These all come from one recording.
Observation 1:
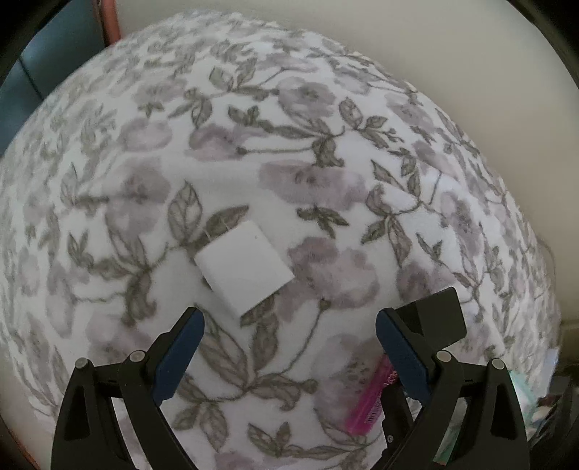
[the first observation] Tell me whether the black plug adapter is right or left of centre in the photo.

right

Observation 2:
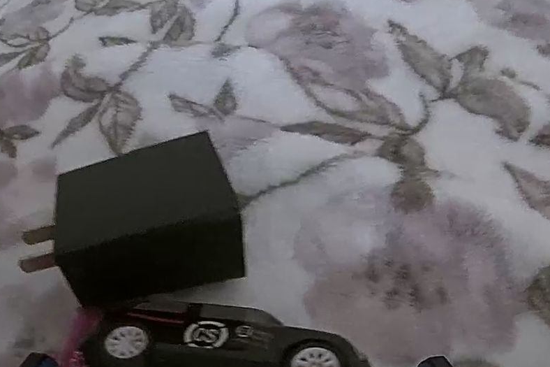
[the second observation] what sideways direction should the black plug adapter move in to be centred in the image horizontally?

right

